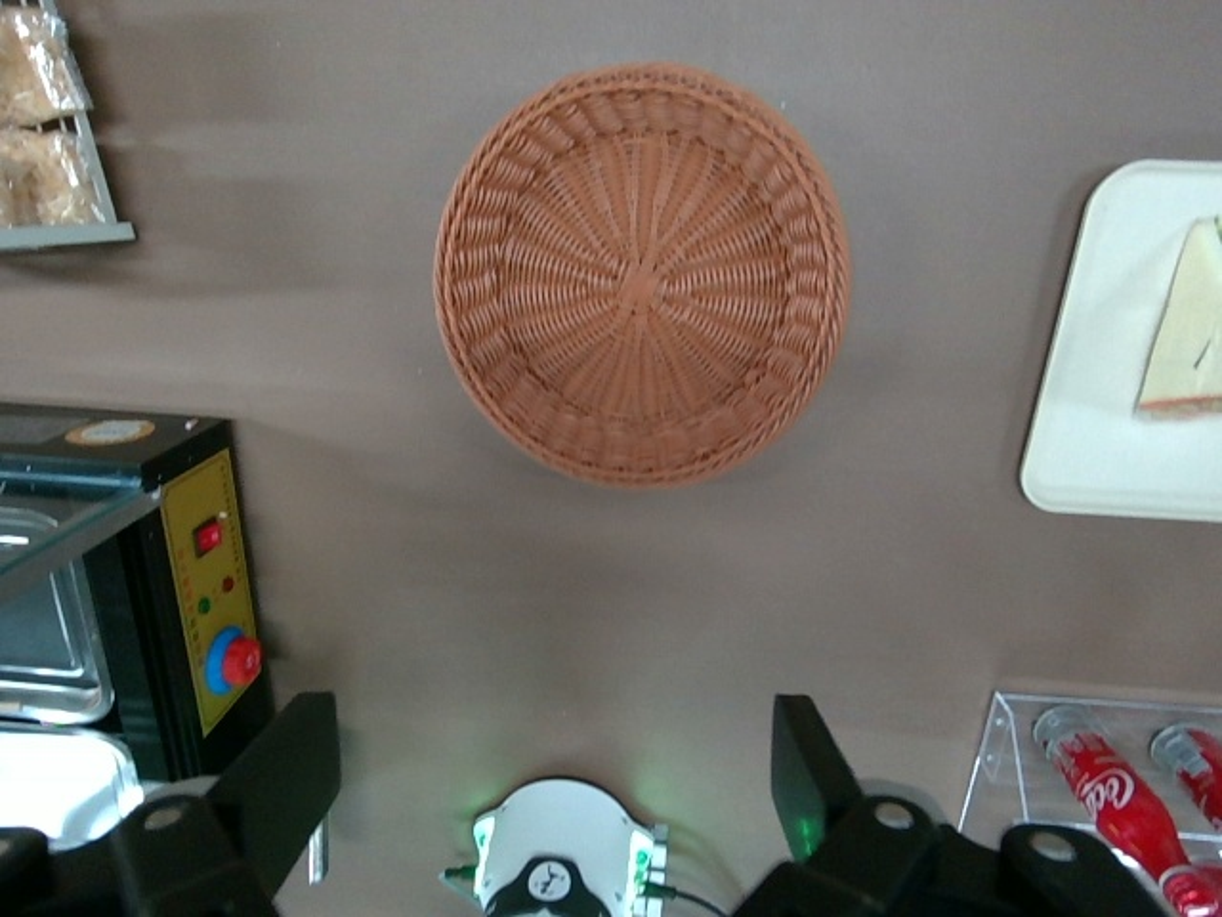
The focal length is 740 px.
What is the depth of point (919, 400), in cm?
59.1
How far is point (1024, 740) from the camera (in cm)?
69.3
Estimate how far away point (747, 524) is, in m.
0.64
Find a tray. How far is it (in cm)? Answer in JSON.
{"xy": [1106, 438], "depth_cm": 58.5}
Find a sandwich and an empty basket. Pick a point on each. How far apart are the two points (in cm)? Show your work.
Sandwich: pixel (1188, 344), depth ≈ 55.6 cm
Empty basket: pixel (642, 270), depth ≈ 56.1 cm
Gap across the image ≈ 41.6 cm
Depth gap = 56.1 - 55.6 = 0.5 cm
Distance = sqrt(gap across the image^2 + depth gap^2) = sqrt(41.6^2 + 0.5^2) = 41.6 cm
